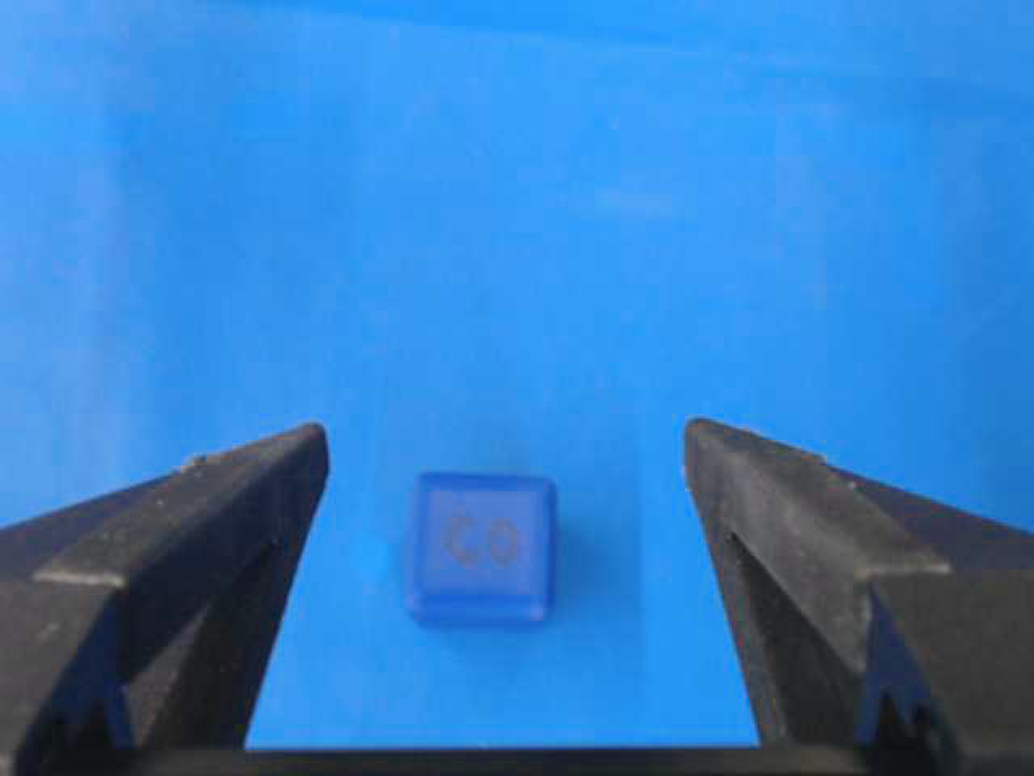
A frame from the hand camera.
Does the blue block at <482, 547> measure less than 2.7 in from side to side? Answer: Yep.
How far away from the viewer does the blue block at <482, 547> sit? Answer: It's roughly 281 mm from the lens.
